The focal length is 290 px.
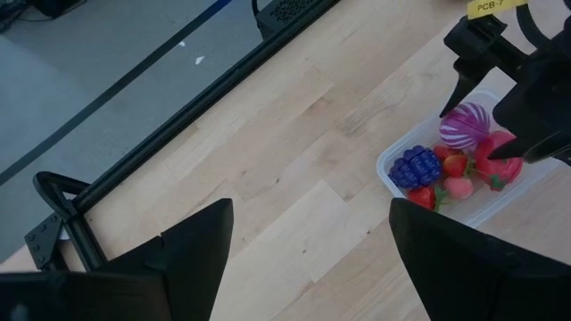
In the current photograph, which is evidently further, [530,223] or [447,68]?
[447,68]

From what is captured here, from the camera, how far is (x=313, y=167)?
15.88 inches

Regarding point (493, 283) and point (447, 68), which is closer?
point (493, 283)

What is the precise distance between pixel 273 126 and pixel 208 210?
0.35 m

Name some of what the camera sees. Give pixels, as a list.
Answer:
- yellow label [497,6]

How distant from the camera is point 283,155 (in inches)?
16.38

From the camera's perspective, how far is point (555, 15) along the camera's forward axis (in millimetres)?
412

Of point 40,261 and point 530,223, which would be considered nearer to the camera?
point 530,223

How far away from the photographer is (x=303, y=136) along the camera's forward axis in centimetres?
42.0

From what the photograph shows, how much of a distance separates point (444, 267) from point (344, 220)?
0.997 ft

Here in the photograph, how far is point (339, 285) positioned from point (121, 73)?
69.89 inches

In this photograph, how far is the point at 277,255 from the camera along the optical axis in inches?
14.76

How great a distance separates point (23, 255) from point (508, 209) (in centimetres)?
68.2

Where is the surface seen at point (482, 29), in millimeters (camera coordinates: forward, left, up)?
(241, -164, 113)

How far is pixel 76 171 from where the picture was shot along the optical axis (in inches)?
58.69

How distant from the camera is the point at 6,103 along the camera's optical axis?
1731 millimetres

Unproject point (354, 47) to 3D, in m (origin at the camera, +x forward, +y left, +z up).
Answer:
(0.450, -0.105, 0.181)

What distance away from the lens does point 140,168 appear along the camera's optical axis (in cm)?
45.0
